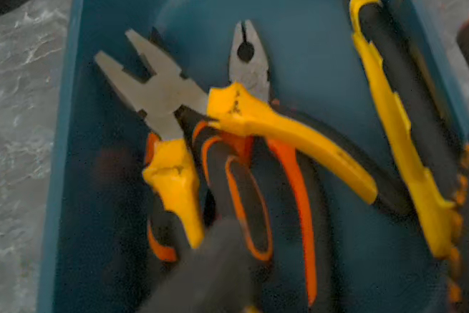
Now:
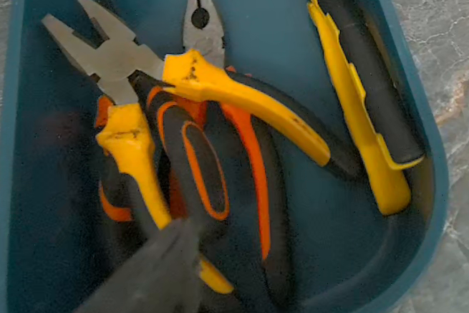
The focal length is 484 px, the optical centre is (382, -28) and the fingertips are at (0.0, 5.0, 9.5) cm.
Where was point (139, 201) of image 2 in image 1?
[183, 240]
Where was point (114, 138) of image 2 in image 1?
[160, 174]
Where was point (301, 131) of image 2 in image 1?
[347, 166]
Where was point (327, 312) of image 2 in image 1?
out of view
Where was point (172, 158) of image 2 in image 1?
[216, 195]
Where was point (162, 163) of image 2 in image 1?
[208, 201]
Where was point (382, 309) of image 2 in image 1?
out of view
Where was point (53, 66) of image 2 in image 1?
[104, 103]
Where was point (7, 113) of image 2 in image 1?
[59, 150]
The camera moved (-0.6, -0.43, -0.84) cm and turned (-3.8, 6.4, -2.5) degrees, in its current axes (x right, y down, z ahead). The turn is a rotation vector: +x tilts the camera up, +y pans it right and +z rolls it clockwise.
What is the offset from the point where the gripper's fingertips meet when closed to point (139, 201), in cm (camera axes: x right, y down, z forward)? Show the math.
Same point in image 1: (183, 240)
Lens distortion: small
Corrected for the turn = (183, 240) rotated by (3.8, -6.4, 2.5) degrees = (113, 203)
Parallax in x = 113 - 139 = -26 px
Pixels from centre = 113 - 382 = -269 px
Depth = (focal length * move right - pixels from centre * move ahead) / parallax = (484 * (-0.6) - (-269) * (-0.84)) / (-26) = (-290.4 - 225.96) / (-26) = -516.36 / (-26) = 19.9 cm
Right of the camera ~ -10.1 cm
Down from the camera ~ 8.8 cm
From the fingertips = (right, down, depth) - fingertips = (-10.1, 8.8, 19.9) - (0.0, 5.0, 9.5) = (-10.1, 3.8, 10.4) cm
Would closing now pinch that exact spot? no
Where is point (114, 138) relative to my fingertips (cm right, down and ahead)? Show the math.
Same point in image 1: (160, 174)
Lens distortion: small
Corrected for the turn = (160, 174) rotated by (3.8, -6.4, 2.5) degrees = (89, 137)
Parallax in x = 89 - 114 = -25 px
Pixels from centre = 89 - 382 = -293 px
Depth = (focal length * move right - pixels from centre * move ahead) / parallax = (484 * (-0.6) - (-293) * (-0.84)) / (-25) = (-290.4 - 246.12) / (-25) = -536.52 / (-25) = 21.5 cm
Right of the camera ~ -12.0 cm
Down from the camera ~ 6.9 cm
From the fingertips = (right, down, depth) - fingertips = (-12.0, 6.9, 21.5) - (0.0, 5.0, 9.5) = (-12.0, 1.9, 12.0) cm
Would closing now pinch that exact spot? no
